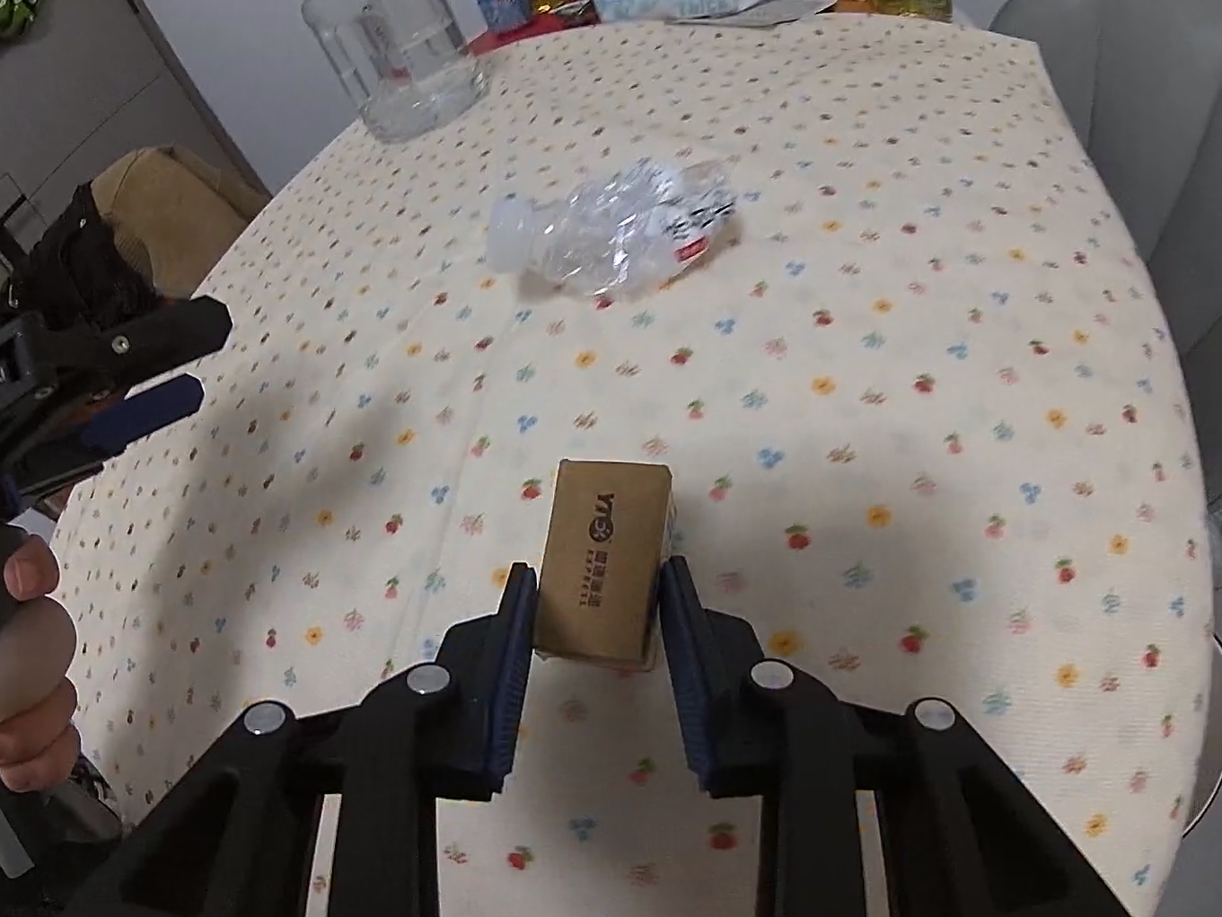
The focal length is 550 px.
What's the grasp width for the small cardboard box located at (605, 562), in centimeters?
2.5
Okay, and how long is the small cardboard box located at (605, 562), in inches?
1.7
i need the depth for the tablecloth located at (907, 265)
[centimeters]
19.5
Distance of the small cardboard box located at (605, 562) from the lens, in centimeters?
11.4
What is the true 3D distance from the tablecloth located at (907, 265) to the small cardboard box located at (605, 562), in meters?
0.180
